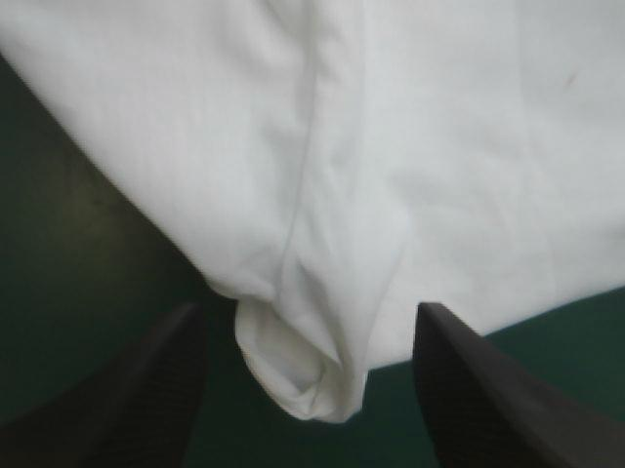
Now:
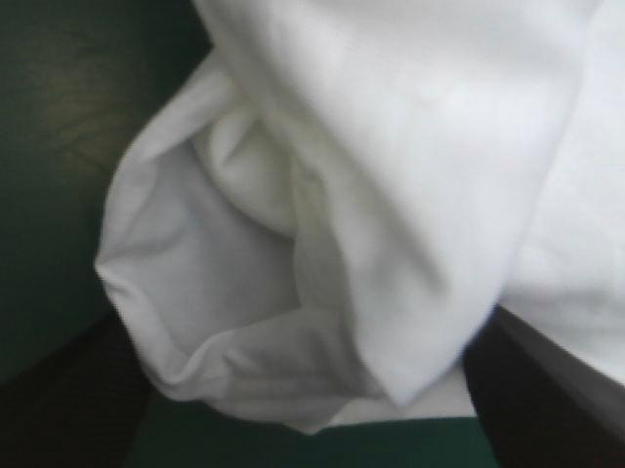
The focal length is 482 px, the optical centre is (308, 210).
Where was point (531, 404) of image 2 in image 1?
on the gripper
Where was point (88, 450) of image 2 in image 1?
on the gripper
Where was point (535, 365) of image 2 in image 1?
on the gripper
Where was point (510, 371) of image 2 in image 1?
on the gripper
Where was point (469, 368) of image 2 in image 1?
on the gripper
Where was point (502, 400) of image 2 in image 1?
on the gripper
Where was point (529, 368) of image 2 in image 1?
on the gripper
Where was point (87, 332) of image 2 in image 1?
on the gripper
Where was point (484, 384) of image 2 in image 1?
on the gripper
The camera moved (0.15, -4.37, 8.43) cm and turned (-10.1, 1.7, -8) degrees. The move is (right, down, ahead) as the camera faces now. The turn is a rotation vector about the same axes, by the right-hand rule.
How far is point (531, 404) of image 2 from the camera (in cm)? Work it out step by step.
Match in image 1: it moves with the camera, so can't triangulate
Depth by eye ≈ 8.9 cm
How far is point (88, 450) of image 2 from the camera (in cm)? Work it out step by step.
Match in image 1: it moves with the camera, so can't triangulate
Depth by eye ≈ 8.8 cm
